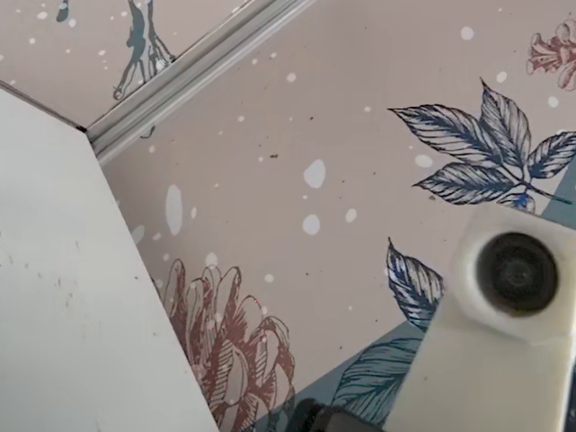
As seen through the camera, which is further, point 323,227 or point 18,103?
point 323,227

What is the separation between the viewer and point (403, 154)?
2.457 feet

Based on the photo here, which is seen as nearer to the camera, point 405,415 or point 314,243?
point 405,415

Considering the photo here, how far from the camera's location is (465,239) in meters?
0.18

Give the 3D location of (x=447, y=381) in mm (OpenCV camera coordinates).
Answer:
(47, 45, 190)

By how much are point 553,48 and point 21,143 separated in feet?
2.01

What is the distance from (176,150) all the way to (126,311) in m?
0.28

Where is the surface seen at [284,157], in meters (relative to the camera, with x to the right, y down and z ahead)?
(-0.006, -0.076, 0.797)

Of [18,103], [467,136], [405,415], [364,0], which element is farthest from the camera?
[364,0]

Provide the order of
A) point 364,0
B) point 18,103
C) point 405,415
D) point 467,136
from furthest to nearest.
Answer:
1. point 364,0
2. point 467,136
3. point 18,103
4. point 405,415

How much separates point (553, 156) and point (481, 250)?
1.892 ft

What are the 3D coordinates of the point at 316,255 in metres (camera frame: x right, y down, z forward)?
(0.034, 0.042, 0.762)

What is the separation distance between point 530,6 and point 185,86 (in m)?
0.46

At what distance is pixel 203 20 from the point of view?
808 millimetres

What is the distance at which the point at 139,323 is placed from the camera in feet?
2.14

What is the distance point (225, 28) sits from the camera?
0.83 m

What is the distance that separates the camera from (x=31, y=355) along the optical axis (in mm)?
463

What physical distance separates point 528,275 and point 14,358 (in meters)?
0.39

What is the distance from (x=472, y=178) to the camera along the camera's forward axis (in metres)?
0.72

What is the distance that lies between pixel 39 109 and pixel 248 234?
298mm

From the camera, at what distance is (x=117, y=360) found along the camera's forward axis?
0.57 m

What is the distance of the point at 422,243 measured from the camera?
725mm

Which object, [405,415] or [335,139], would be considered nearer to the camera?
[405,415]
